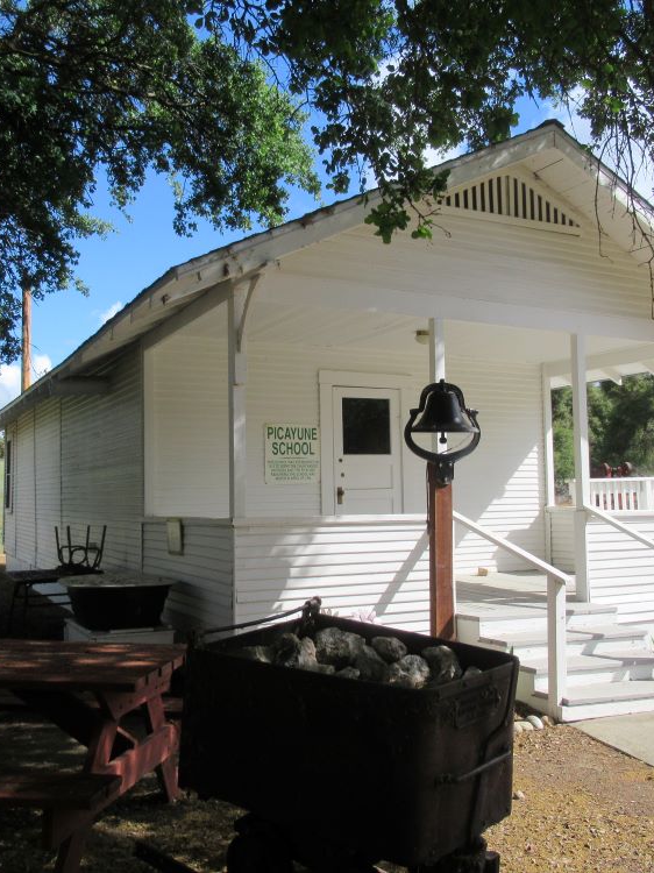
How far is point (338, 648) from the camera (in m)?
3.570
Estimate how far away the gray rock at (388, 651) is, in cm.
363.1
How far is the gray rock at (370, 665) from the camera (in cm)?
331.1
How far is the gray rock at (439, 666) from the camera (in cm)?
340.0
